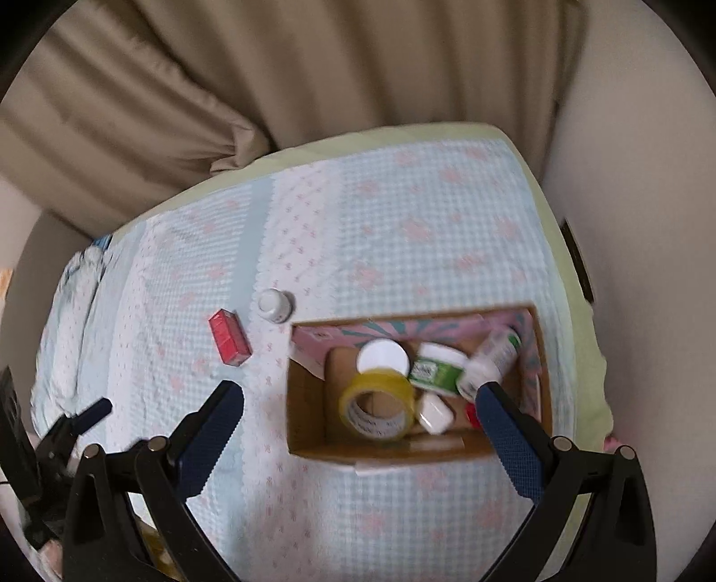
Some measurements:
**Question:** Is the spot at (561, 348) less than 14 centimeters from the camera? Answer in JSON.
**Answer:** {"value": false}

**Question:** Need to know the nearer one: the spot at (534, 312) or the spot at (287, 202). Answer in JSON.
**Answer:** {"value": "spot at (534, 312)"}

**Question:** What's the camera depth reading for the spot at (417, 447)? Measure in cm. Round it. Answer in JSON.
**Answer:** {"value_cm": 28}

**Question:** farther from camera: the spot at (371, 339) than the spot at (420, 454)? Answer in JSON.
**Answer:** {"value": true}

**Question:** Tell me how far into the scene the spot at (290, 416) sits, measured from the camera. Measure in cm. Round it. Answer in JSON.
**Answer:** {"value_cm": 30}

